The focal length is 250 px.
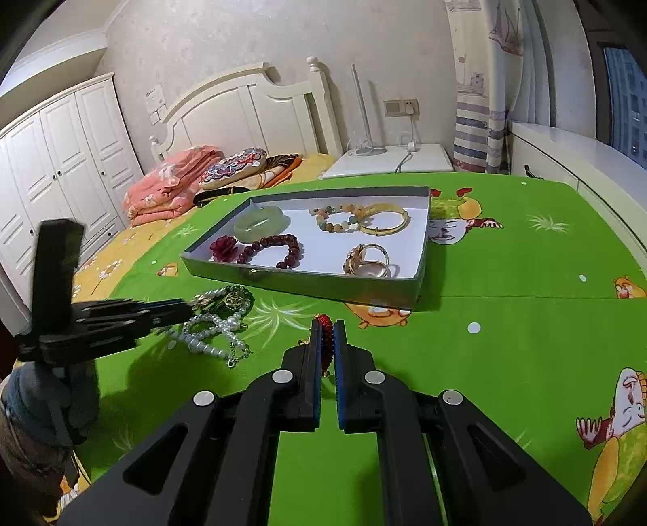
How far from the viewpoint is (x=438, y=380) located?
137 mm

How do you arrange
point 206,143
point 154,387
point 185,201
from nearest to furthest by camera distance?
point 154,387 < point 185,201 < point 206,143

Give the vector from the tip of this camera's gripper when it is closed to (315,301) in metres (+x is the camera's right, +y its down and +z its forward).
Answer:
(-0.010, -0.006, 0.091)

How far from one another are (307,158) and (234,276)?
1121 mm

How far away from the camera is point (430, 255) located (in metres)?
0.231

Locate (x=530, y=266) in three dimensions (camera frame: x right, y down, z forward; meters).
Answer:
(0.197, -0.001, 0.180)

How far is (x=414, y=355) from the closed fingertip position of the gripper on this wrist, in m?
0.070

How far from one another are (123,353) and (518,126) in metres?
0.974

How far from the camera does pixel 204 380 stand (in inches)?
6.96

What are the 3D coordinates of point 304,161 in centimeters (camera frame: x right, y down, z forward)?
(-11.1, -54.6, 120.1)

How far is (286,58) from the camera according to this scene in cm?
98.3

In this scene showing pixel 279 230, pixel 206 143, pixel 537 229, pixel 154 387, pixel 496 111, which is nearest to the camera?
pixel 154 387

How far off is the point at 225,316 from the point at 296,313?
74 millimetres

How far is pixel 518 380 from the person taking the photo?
0.114 m

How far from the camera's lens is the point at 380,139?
1.173 m

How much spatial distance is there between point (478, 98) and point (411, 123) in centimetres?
46.9

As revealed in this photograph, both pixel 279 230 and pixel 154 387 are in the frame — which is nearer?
pixel 154 387

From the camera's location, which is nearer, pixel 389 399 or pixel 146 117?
pixel 389 399

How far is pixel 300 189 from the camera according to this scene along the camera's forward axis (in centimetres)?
46.2

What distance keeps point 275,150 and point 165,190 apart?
685 millimetres

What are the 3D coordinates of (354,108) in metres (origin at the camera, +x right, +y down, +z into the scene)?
(0.146, -0.824, 1.102)

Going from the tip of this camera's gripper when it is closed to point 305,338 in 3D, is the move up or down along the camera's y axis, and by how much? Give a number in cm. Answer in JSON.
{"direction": "down", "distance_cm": 2.0}

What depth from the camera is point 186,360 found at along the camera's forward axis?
0.198 m

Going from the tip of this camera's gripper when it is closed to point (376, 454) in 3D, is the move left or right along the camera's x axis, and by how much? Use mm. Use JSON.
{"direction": "right", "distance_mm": 28}

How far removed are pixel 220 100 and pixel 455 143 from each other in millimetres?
1350

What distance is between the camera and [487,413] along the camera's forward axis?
4.22 inches

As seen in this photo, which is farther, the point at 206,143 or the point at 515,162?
the point at 206,143
